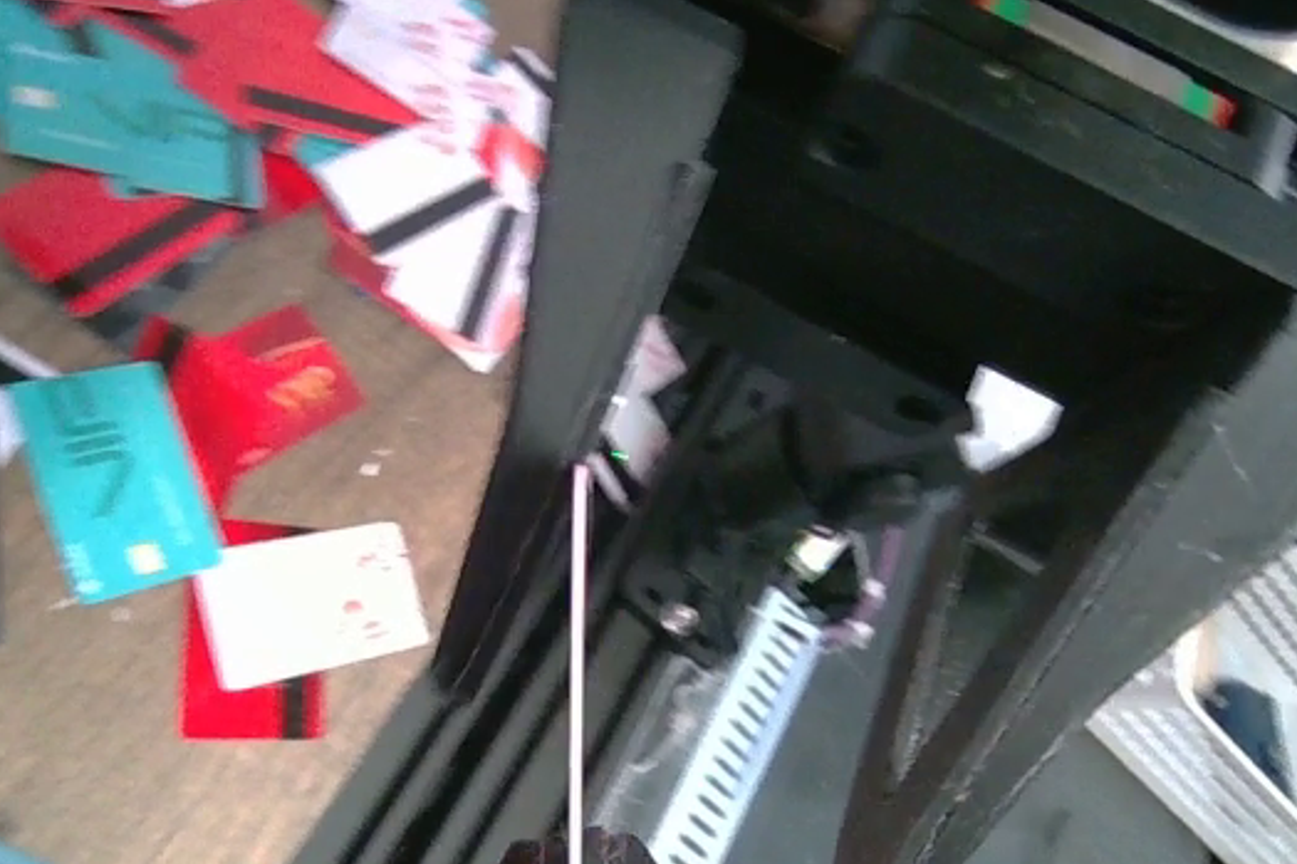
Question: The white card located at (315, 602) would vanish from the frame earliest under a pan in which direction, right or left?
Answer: right

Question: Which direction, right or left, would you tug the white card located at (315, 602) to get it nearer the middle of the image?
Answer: right

